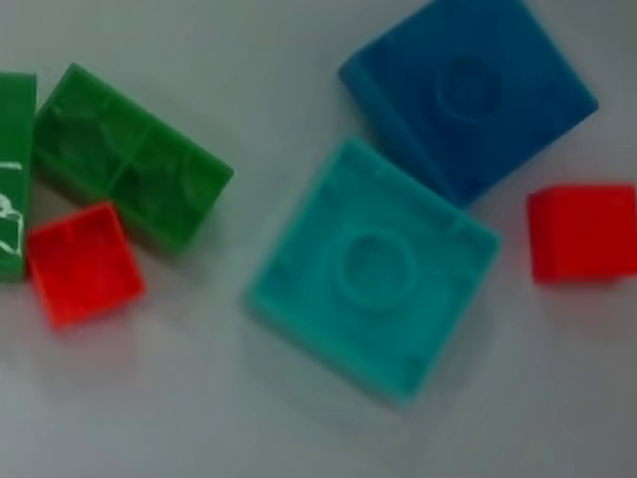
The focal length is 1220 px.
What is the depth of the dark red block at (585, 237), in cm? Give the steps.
Real span ≈ 1.6 cm
Opposite edges: (583, 187), (588, 279)
Apparent span = √((588 - 583)² + (279 - 187)²) = 92 px
Distance from the camera = focal length · real span / apparent span = 1220 · 1.6 / 92 = 21.2 cm
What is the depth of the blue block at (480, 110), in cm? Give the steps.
Real span ≈ 3.1 cm
Opposite edges: (413, 17), (519, 164)
Apparent span = √((519 - 413)² + (164 - 17)²) = 181 px
Distance from the camera = focal length · real span / apparent span = 1220 · 3.1 / 181 = 20.9 cm
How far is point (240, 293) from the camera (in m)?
0.21
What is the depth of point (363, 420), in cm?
20.5
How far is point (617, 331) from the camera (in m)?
0.21
